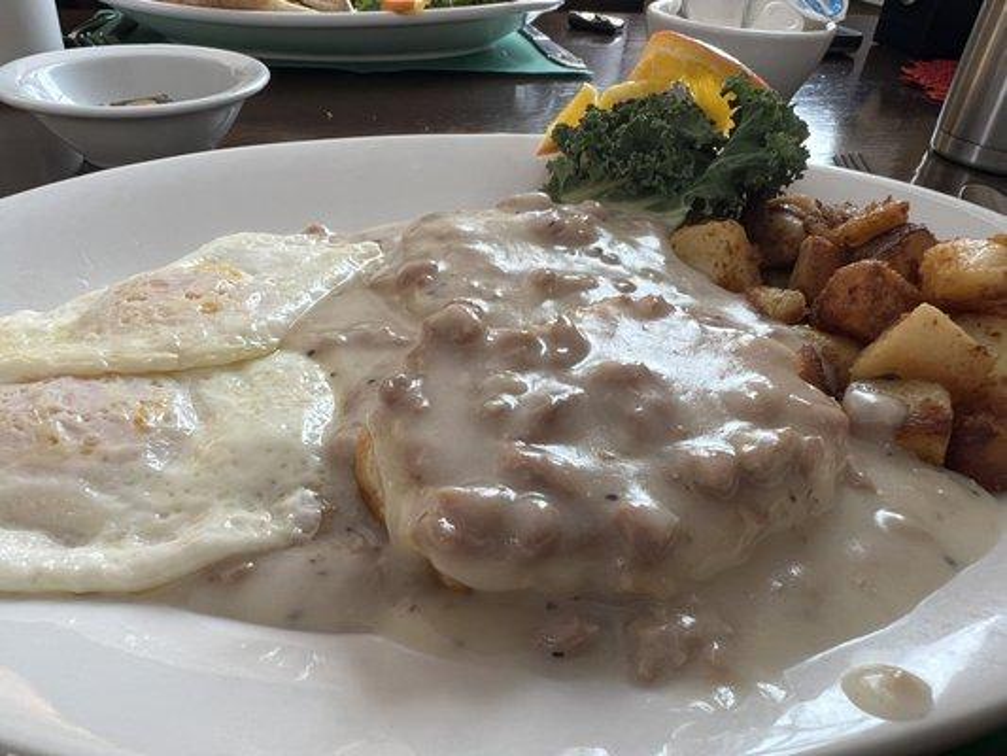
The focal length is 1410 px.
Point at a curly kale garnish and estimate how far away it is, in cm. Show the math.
Pixel: (681, 154)
Opposite edges: (548, 167), (805, 138)
Apparent span = √((805 − 548)² + (167 − 138)²) = 259 px
Real span ≈ 9.1 cm
Distance = focal length × real span ÷ apparent span = 1410 × 9.1 ÷ 259 = 49.5 cm
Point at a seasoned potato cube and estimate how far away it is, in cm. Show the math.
Pixel: (926, 354)
Opposite edges: (866, 348), (992, 360)
Apparent span = √((992 − 866)² + (360 − 348)²) = 127 px
Real span ≈ 3.6 cm
Distance = focal length × real span ÷ apparent span = 1410 × 3.6 ÷ 127 = 40.0 cm
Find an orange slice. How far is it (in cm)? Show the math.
Pixel: (660, 78)
Opposite edges: (546, 131), (739, 61)
Apparent span = √((739 − 546)² + (131 − 61)²) = 205 px
Real span ≈ 7.6 cm
Distance = focal length × real span ÷ apparent span = 1410 × 7.6 ÷ 205 = 52.3 cm
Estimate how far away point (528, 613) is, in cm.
34.8
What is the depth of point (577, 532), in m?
0.342
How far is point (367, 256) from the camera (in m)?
0.464
